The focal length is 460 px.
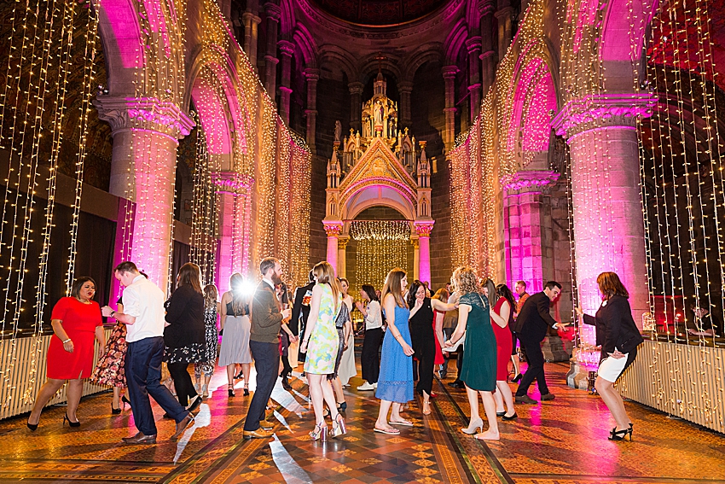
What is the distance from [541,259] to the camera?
10453 millimetres

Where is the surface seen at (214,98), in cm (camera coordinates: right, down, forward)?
(-336, -326, 1054)

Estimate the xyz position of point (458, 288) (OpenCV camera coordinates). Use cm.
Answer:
(86, 41, 416)

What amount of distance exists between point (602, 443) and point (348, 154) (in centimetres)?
1392

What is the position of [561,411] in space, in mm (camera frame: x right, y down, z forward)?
(2167, 1847, 5043)

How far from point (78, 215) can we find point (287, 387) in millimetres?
3521

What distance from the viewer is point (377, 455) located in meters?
3.57

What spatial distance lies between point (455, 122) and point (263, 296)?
1474 centimetres

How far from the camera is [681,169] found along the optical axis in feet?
45.3

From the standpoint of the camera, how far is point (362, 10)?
19172 mm

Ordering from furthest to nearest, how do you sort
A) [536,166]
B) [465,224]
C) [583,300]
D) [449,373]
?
1. [465,224]
2. [536,166]
3. [449,373]
4. [583,300]

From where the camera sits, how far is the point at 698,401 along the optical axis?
4.42 meters

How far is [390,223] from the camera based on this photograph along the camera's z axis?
16953mm

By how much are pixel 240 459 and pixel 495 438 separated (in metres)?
2.10

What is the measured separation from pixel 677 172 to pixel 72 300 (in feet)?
51.4

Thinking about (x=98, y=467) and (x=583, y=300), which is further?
(x=583, y=300)

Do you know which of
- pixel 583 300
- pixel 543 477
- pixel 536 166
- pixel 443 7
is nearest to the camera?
pixel 543 477

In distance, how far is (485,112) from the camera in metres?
12.5

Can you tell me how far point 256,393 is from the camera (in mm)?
3857

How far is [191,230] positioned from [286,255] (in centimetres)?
430

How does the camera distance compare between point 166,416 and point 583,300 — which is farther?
point 583,300

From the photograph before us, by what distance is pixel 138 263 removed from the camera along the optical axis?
7.02m

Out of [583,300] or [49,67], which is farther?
[49,67]
